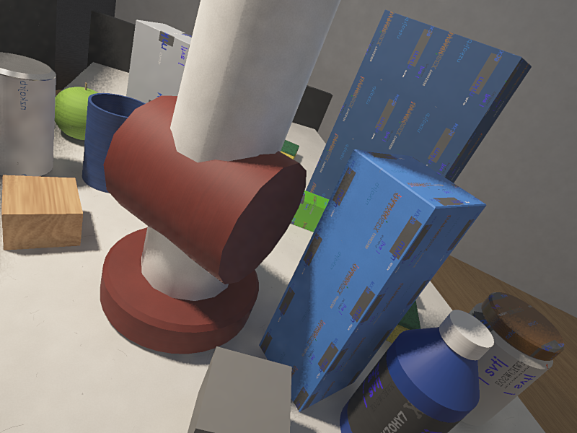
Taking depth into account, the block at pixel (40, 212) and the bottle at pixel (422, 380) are three hundred thirty-eight millimetres apart.
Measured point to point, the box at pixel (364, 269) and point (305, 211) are two hundred ninety-nine millimetres apart.
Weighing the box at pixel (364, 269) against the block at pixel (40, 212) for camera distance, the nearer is the box.
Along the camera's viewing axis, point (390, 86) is five hundred eleven millimetres out.
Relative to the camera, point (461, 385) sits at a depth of two hundred twenty-three millimetres.
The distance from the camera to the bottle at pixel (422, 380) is two hundred twenty-six millimetres.
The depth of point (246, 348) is three hundred twenty millimetres.
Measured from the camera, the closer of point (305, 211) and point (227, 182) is point (227, 182).
